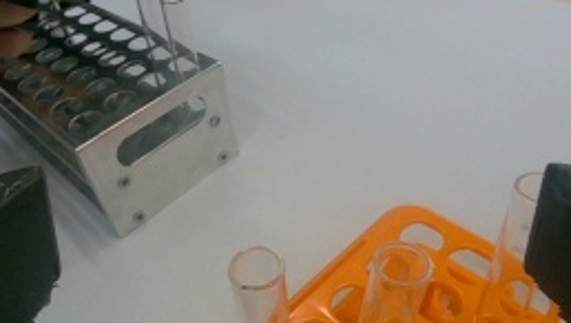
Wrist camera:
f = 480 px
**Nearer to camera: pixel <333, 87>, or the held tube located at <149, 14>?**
The held tube located at <149, 14>.

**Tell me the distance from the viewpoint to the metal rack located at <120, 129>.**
~257mm.

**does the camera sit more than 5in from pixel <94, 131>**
Yes.

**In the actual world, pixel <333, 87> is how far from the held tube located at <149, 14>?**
~162mm.

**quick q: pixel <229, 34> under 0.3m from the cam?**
No.

